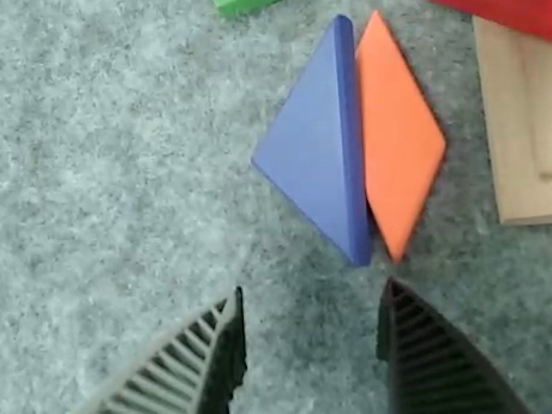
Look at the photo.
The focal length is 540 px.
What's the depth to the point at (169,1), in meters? Roughly 0.177 meters
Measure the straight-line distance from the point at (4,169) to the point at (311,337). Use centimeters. Roughly 10.9 centimeters
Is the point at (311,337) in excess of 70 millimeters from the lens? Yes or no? Yes
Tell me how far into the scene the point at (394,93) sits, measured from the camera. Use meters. Roughly 0.147 meters
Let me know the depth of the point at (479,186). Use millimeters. Roughly 145 millimeters
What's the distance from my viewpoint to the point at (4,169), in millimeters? Roughly 174 millimeters
